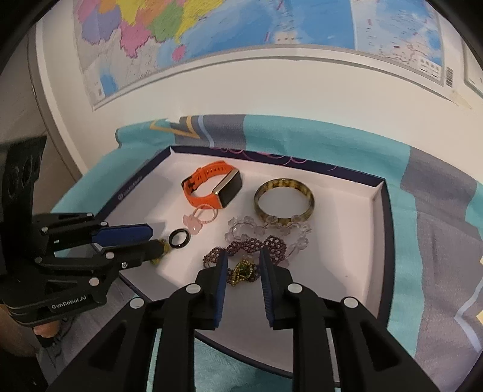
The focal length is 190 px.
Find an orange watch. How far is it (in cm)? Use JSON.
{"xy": [228, 187], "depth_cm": 18.7}
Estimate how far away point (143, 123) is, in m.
0.38
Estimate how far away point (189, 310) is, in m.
0.06
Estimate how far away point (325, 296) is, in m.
0.12
